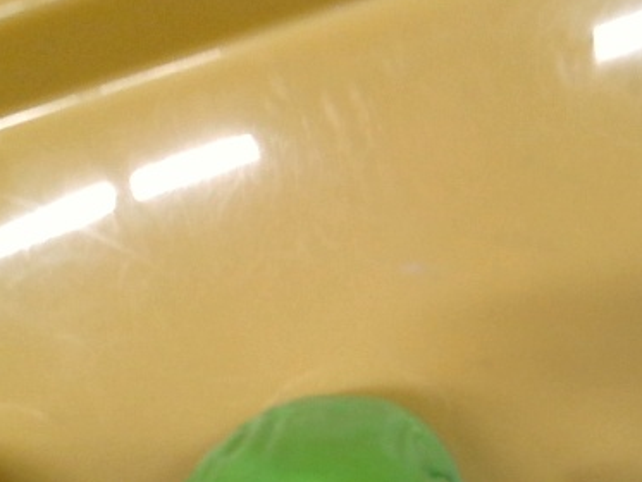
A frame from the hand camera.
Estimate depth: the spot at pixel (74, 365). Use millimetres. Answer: 201 mm.
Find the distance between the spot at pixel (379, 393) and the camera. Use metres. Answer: 0.183 m.
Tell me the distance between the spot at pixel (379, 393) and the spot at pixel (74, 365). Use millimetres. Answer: 92 mm.
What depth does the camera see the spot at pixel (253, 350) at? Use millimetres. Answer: 190 mm.
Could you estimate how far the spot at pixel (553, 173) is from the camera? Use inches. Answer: 6.9 in.
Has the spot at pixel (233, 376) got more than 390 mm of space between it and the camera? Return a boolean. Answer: False
